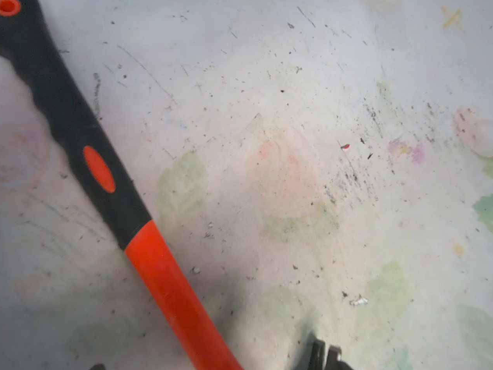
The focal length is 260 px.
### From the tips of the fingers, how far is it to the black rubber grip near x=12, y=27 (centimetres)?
17.9 cm

